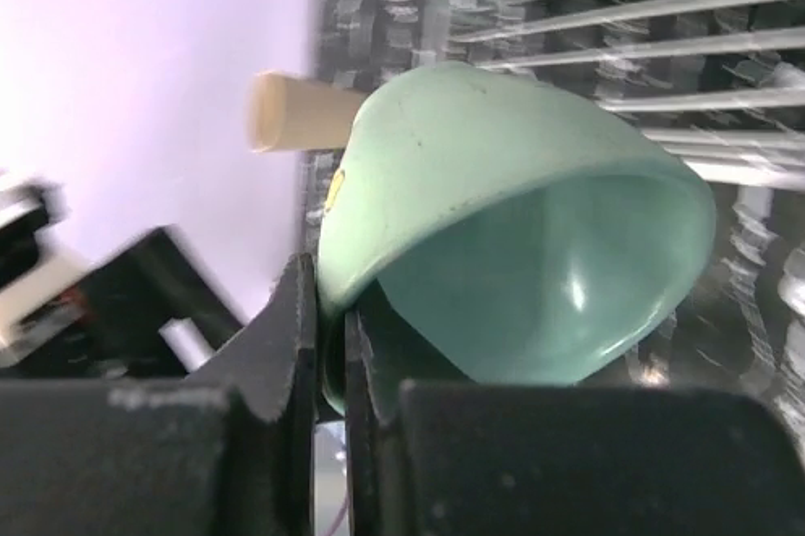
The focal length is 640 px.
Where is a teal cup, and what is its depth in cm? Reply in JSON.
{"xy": [522, 227], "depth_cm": 16.4}
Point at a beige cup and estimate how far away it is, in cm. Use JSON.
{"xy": [295, 114], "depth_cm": 65.9}
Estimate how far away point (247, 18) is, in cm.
91.6
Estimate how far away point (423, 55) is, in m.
0.624
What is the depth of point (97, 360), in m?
0.336
